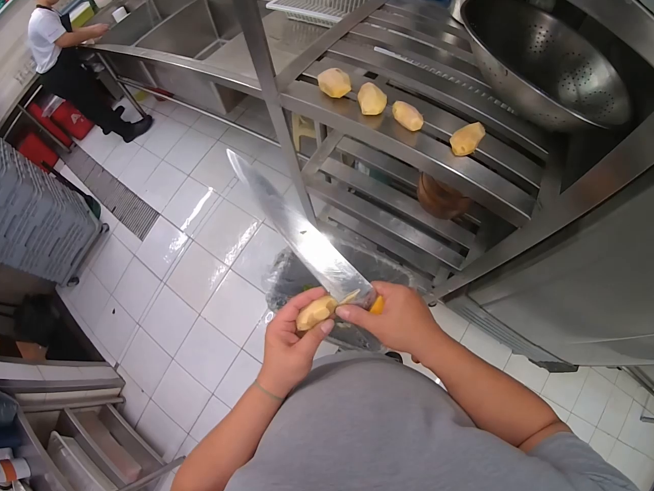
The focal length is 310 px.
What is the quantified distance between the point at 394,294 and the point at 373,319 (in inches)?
1.69

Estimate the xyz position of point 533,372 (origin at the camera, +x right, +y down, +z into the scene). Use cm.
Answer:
(93.1, 56.8, 109.9)

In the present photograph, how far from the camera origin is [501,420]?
11.83 inches

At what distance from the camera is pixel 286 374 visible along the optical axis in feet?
1.251

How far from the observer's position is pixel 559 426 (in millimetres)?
285

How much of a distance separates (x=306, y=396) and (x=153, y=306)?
53.91 inches

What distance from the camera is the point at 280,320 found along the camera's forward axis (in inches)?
16.00

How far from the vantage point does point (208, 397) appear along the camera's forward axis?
1.256m

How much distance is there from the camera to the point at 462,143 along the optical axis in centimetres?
37.4

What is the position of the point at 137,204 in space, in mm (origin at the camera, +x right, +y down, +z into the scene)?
(-1094, -250, 1552)

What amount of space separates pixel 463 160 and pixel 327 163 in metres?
0.411

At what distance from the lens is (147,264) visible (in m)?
1.465

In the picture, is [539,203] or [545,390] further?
[545,390]

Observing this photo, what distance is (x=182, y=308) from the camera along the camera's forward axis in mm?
1390

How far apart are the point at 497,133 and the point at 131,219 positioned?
1.799m

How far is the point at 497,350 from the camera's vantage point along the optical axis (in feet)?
3.756

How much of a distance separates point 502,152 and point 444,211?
0.962 feet

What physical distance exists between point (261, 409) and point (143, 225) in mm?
1526

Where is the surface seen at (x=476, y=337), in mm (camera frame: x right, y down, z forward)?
(628, 382, 1164)
